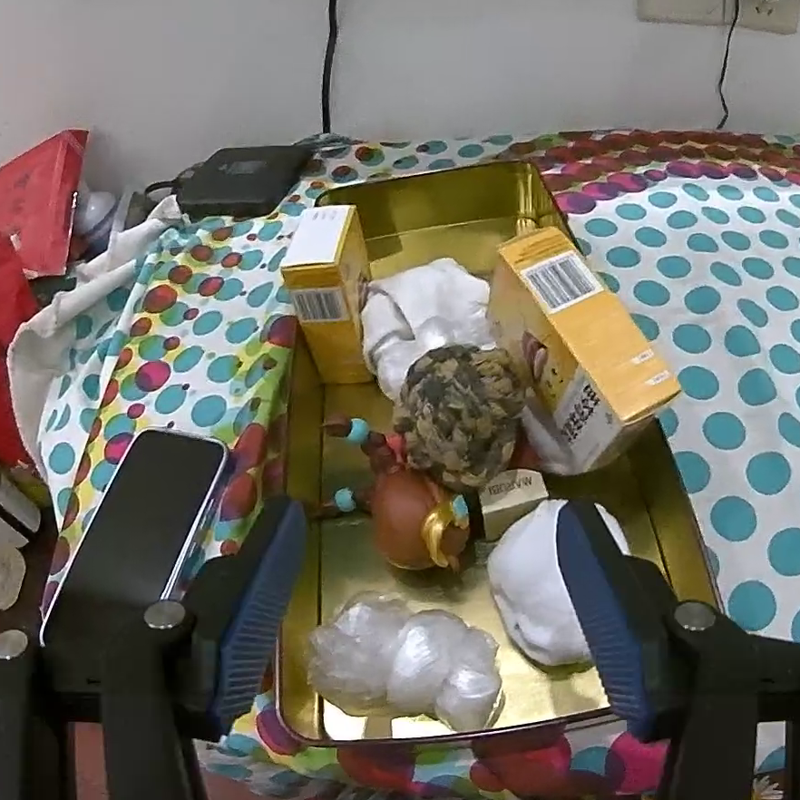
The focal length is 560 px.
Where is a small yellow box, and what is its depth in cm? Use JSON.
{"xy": [325, 268], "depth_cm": 25.5}
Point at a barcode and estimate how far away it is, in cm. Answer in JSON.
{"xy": [561, 280], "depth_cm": 20.9}
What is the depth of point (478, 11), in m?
0.432
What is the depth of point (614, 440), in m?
0.195
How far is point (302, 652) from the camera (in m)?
0.193
